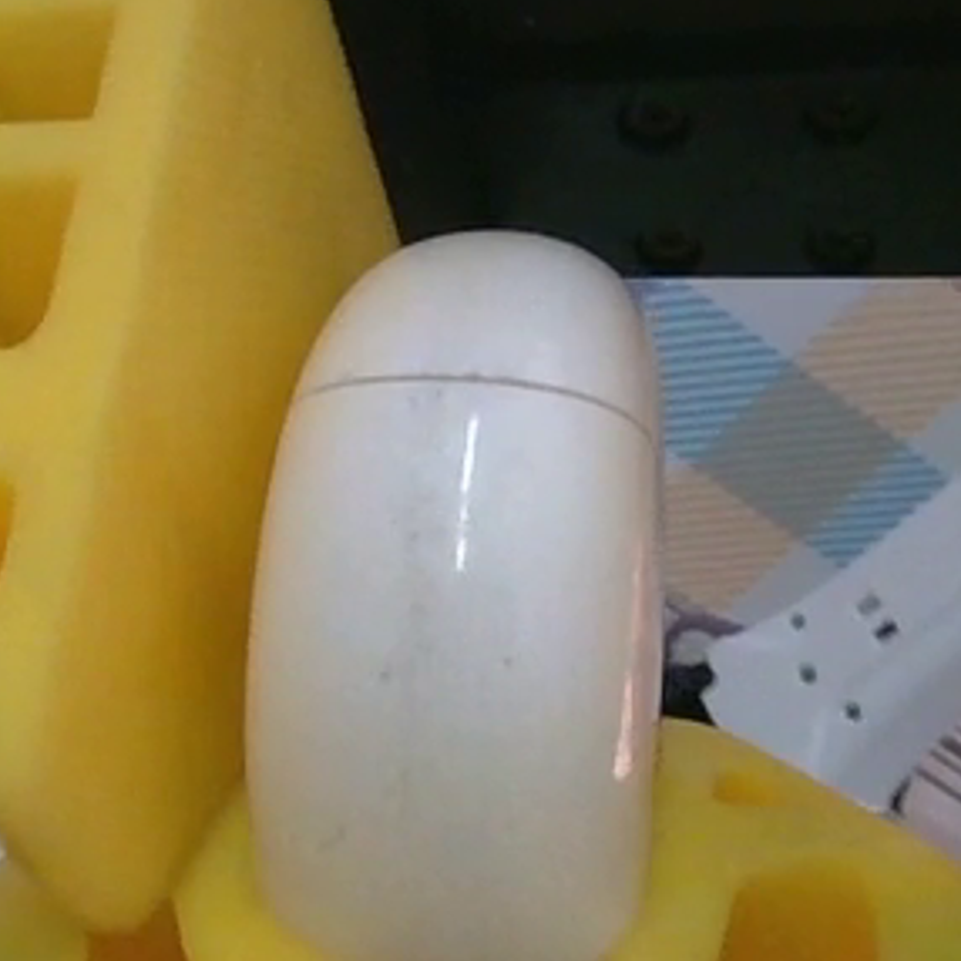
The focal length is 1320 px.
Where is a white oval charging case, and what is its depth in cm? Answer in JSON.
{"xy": [451, 630], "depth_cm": 6.4}
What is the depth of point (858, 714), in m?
0.408
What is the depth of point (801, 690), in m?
0.420
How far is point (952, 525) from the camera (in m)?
0.407
